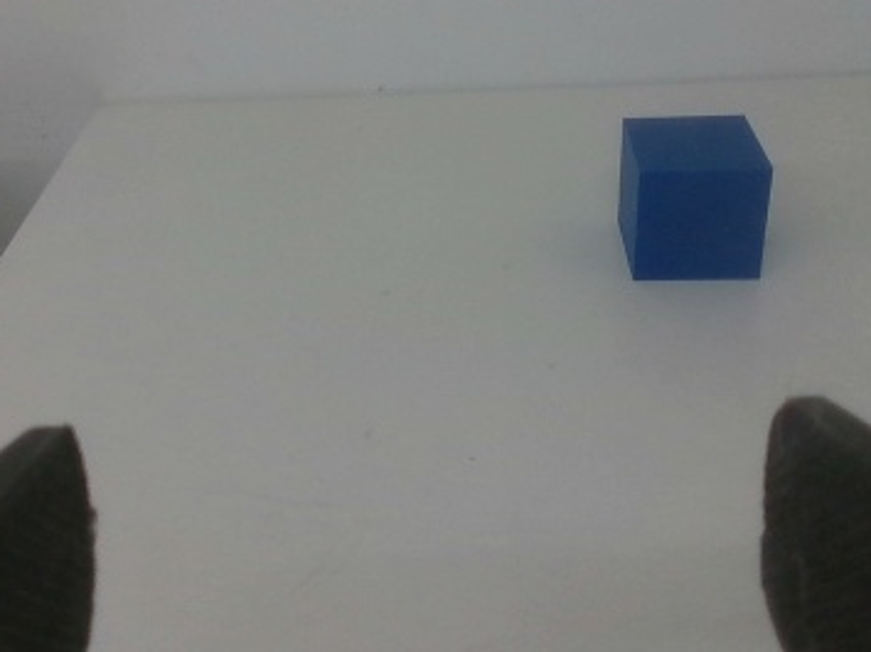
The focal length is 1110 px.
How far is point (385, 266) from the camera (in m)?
0.483
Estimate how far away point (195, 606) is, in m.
0.323
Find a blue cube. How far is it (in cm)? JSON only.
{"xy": [692, 163], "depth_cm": 44.1}
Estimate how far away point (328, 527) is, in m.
0.348
